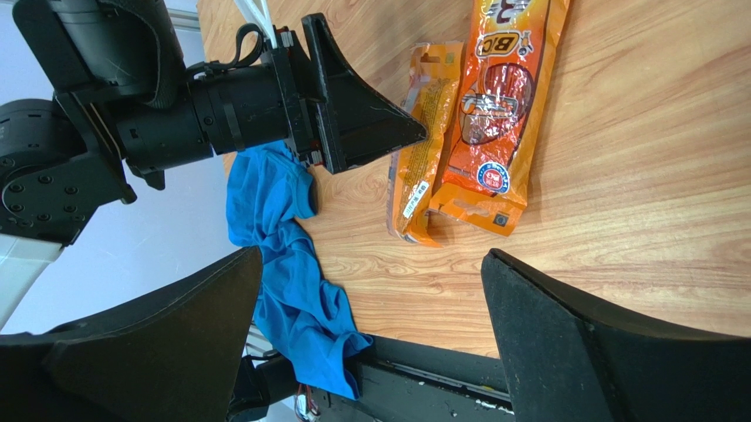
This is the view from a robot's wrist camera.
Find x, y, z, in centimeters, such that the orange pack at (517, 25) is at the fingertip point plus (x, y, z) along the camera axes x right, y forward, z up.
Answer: (8.8, 7.4, 12.7)
